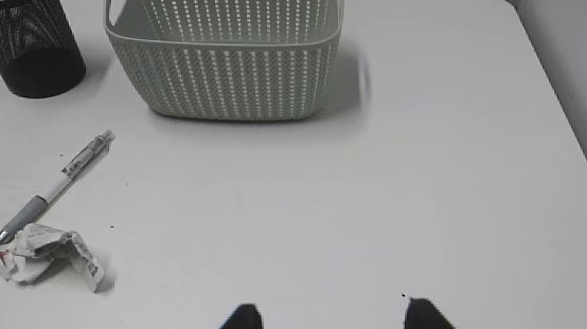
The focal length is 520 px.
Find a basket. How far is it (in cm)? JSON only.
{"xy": [250, 60], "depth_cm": 43.4}
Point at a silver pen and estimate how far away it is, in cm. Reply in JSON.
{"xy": [34, 208], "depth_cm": 42.1}
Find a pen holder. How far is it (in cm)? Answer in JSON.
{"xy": [40, 58], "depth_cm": 48.9}
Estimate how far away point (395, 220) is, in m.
0.427
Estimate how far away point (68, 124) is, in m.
0.489
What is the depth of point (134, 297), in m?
0.376
